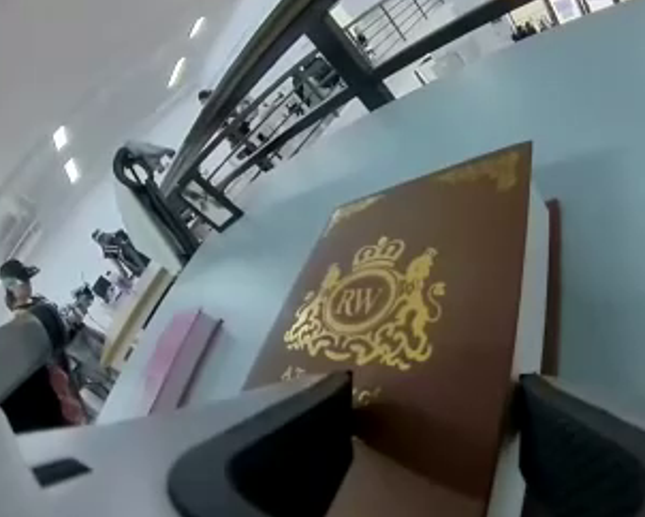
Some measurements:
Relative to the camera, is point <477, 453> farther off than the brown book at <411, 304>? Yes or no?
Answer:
no
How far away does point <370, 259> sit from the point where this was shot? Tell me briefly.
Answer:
In this image, the depth of point <370, 259> is roughly 0.156 m.
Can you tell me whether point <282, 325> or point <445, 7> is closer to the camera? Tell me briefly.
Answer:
Comparing how far point <282, 325> and point <445, 7> are from the camera, the nearer is point <282, 325>.
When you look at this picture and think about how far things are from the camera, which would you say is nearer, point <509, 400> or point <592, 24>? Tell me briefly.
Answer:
Of the two, point <509, 400> and point <592, 24>, the one nearest the camera is point <509, 400>.
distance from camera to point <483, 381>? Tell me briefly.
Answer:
The depth of point <483, 381> is 0.096 m.
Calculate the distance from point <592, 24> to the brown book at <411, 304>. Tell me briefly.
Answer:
The distance separating point <592, 24> and the brown book at <411, 304> is roughly 0.363 m.
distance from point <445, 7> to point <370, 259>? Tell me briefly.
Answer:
Going straight from point <445, 7> to point <370, 259> covers 7.674 m.
